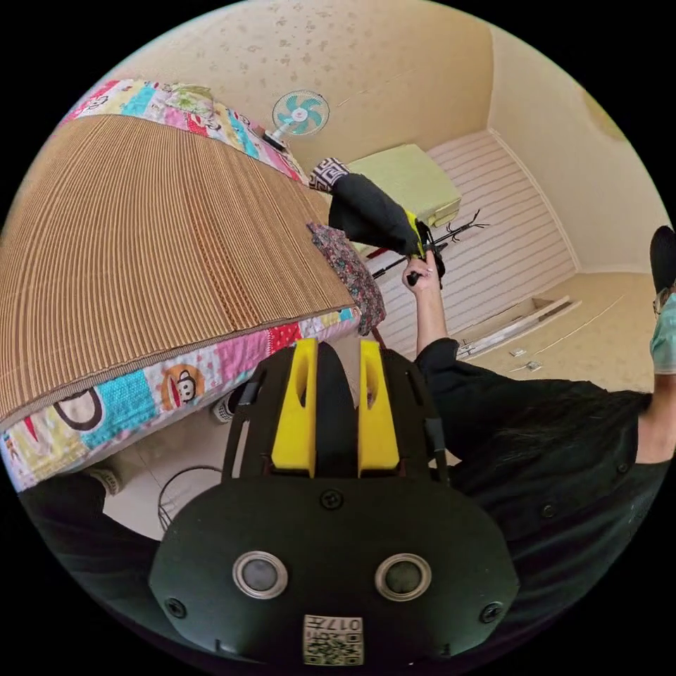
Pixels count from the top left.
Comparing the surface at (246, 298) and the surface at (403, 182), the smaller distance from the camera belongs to the surface at (246, 298).
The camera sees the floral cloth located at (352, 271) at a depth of 902 millimeters.
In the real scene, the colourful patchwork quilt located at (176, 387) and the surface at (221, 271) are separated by 249 millimeters, point to point.
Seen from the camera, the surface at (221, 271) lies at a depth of 353 millimeters.
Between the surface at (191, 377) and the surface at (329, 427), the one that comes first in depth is the surface at (191, 377).
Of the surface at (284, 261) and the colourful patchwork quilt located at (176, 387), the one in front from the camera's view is the colourful patchwork quilt located at (176, 387).
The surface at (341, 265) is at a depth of 860 millimeters.
